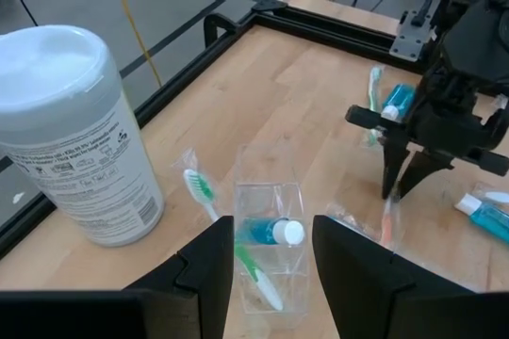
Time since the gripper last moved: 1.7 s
(1) State the up/down offset of the green toothbrush seen at (255, 273) from the gripper's pointing line in the end effector's frame.
Solution: 6.5 in down
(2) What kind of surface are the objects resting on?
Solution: They are resting on a light wooden tabletop.
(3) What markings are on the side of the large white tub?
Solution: Printed text and a barcode
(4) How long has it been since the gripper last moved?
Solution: 1.7 s
(5) Is the gripper going to be short of the green toothbrush seen at (255, 273) even after moving 3 in in the direction it points? (yes/no)
Solution: Yes
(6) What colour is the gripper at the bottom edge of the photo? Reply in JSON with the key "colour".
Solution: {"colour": "black"}
